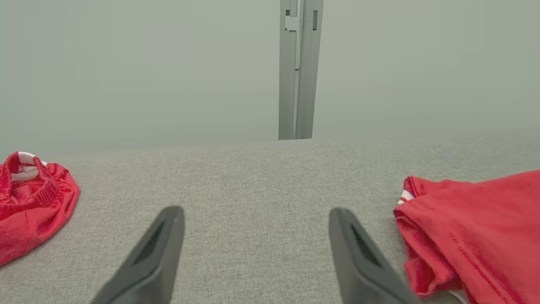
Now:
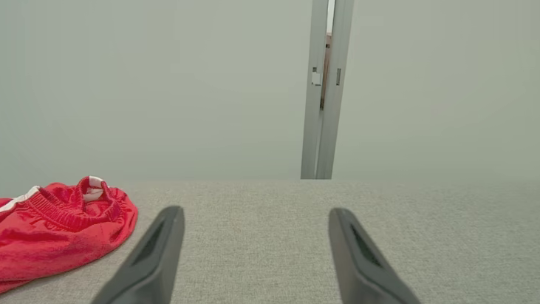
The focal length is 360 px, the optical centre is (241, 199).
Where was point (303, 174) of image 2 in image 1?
[281, 131]
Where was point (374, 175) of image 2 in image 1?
[358, 130]
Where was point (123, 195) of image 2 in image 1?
[63, 172]
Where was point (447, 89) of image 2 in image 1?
[435, 29]
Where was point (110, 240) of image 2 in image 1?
[38, 230]
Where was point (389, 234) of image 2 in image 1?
[374, 202]
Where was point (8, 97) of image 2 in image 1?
out of view
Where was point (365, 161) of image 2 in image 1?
[347, 115]
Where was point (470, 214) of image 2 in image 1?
[467, 172]
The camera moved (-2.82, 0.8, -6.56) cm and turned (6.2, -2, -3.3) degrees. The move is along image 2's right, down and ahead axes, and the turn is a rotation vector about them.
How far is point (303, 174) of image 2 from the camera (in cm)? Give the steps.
Match in image 1: (281, 131)
Lens distortion: small
Without the rotation = (281, 131) rotated by (-6.2, 2, 3.3) degrees = (296, 173)
Parallax in x = 296 - 303 = -7 px, too small to triangulate
Estimated depth ~ 88.0 cm
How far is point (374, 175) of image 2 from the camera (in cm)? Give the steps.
Match in image 1: (358, 130)
Lens distortion: small
Without the rotation = (358, 130) rotated by (-6.2, 2, 3.3) degrees = (373, 176)
Parallax in x = 373 - 374 = -1 px, too small to triangulate
Estimated depth ~ 88.3 cm
